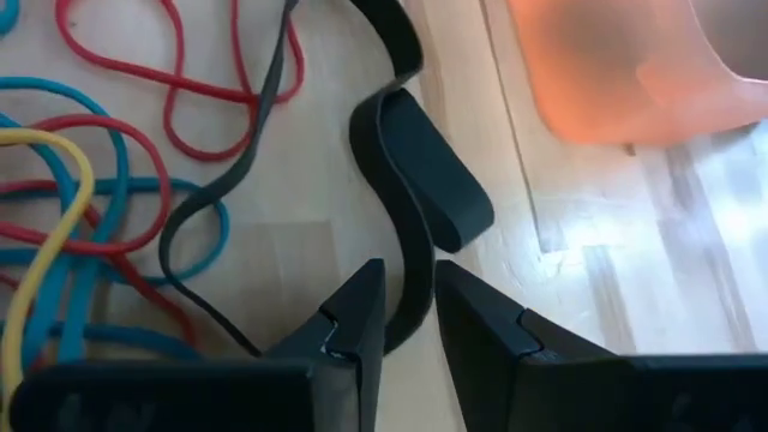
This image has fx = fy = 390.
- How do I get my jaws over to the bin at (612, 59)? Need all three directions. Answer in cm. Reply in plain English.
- 7.5 cm to the right, 5.9 cm up and 6.0 cm forward, gripper frame.
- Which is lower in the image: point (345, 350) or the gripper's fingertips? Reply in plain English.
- In the image, point (345, 350) appears lower than the gripper's fingertips.
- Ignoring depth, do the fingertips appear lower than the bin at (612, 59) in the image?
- Yes.
